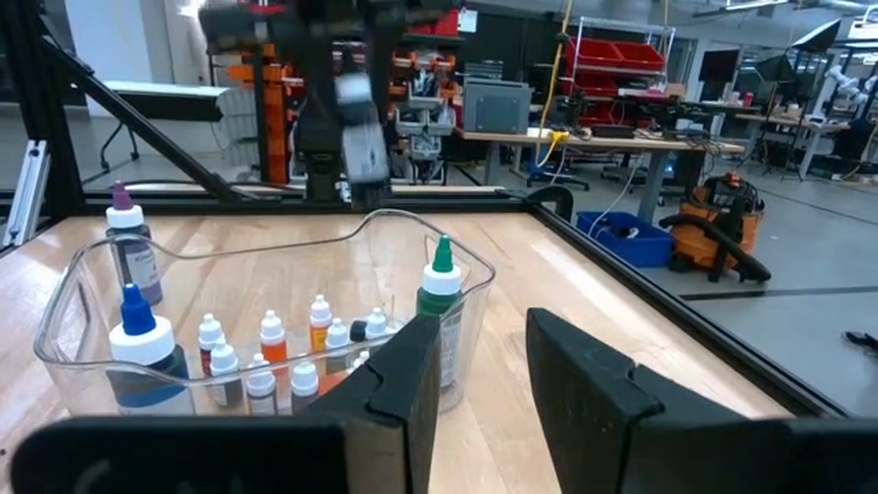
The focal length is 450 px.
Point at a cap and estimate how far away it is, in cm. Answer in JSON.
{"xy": [272, 335], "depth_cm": 33.8}
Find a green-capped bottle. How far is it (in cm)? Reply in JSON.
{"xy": [441, 286], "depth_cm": 31.4}
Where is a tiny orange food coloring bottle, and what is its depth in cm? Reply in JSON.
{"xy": [321, 314], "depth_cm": 36.9}
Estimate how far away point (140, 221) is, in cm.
40.6
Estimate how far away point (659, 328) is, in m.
0.458
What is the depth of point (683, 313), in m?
0.466
